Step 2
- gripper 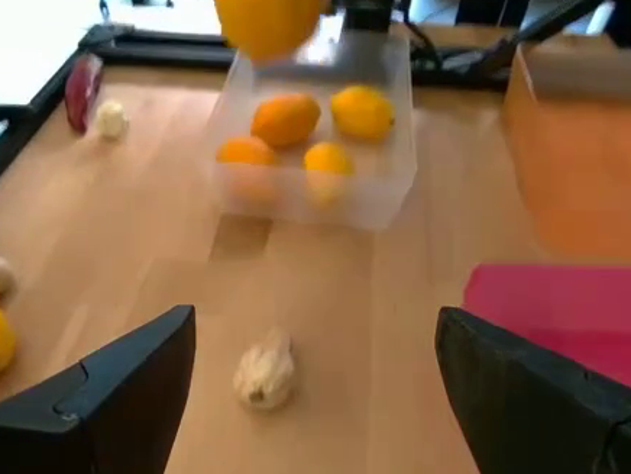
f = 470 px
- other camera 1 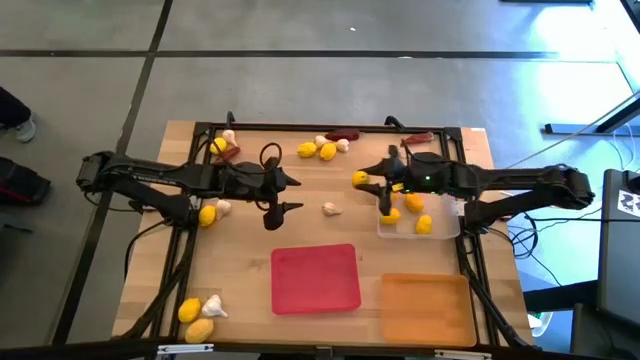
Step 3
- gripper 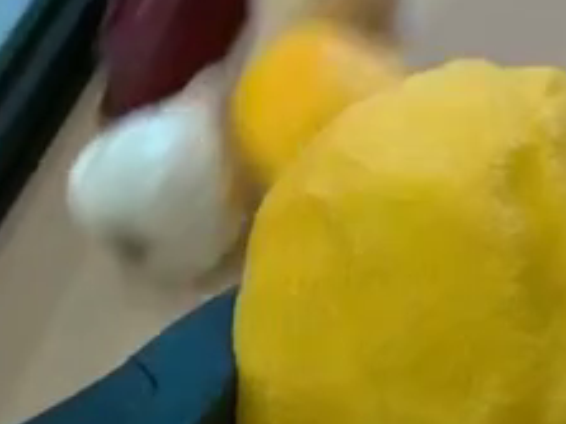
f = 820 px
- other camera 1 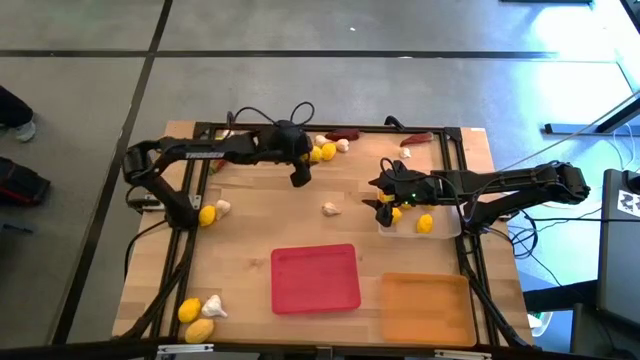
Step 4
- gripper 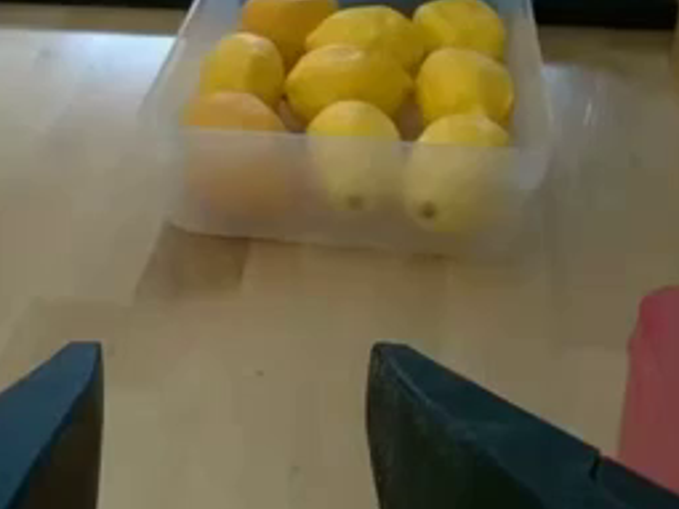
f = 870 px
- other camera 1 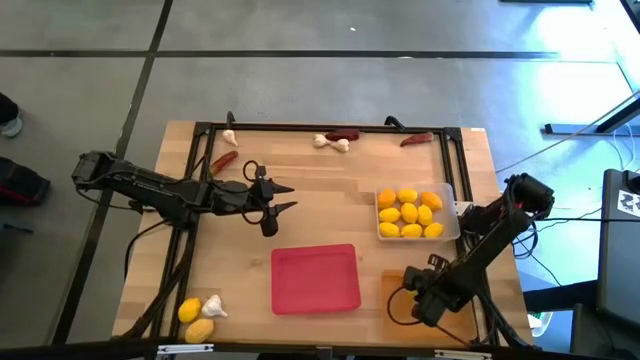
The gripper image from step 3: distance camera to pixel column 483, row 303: 0.065 meters
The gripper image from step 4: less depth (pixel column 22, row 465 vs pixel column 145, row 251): Pixel column 22, row 465
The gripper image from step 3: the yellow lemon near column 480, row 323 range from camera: 0.065 meters
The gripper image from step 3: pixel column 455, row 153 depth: 0.071 meters
